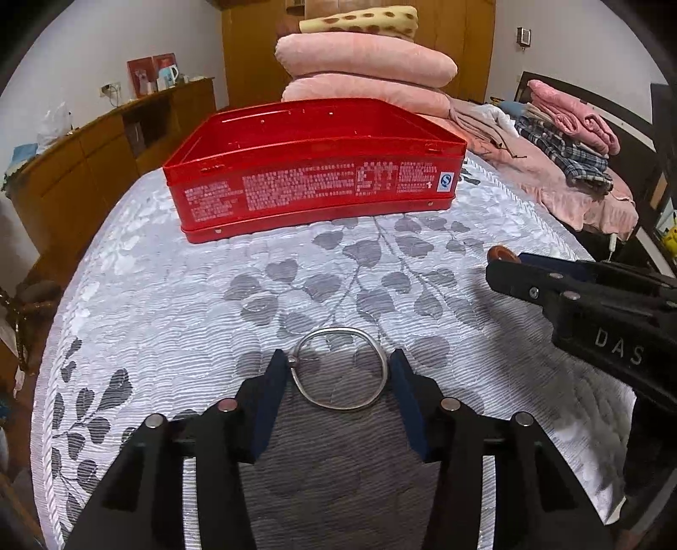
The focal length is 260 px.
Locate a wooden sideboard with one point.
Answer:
[85,152]

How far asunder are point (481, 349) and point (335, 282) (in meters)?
0.10

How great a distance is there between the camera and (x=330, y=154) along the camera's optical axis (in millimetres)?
161

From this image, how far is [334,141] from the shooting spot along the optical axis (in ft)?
0.51

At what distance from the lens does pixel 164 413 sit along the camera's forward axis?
0.325 ft

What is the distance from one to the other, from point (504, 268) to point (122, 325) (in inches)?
9.42

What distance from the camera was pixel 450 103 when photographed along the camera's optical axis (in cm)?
75.1

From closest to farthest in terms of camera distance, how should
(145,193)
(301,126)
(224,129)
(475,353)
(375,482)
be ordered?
(375,482) < (475,353) < (145,193) < (224,129) < (301,126)

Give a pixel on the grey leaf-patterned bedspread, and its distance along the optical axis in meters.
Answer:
(296, 275), 0.164 meters

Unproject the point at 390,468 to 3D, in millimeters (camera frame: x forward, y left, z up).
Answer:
(90, -22, -77)

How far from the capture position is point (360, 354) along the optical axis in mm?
129

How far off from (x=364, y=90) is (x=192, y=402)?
96.9 centimetres

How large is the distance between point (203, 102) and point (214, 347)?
8.942ft

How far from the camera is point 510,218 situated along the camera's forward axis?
22.3cm

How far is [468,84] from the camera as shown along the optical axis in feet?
7.18

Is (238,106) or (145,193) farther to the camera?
(238,106)

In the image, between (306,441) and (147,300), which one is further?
(147,300)

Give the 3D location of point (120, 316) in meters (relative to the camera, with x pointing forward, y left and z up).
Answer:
(0.135, 0.155, -0.020)

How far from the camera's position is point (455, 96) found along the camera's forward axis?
92.65 inches

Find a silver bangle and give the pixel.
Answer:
(341, 369)
